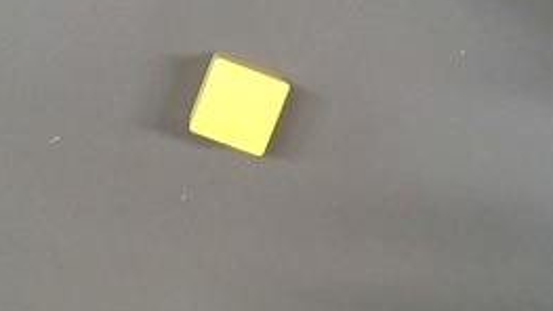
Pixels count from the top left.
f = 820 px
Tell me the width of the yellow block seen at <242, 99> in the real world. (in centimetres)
5.0 cm or so.
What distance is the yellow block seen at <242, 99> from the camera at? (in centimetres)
Roughly 51.1 cm from the viewpoint.
